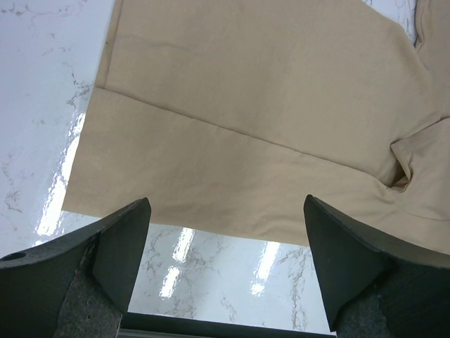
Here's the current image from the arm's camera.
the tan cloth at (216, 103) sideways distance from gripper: 12 millimetres to the left
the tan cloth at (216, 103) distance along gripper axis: 171 millimetres
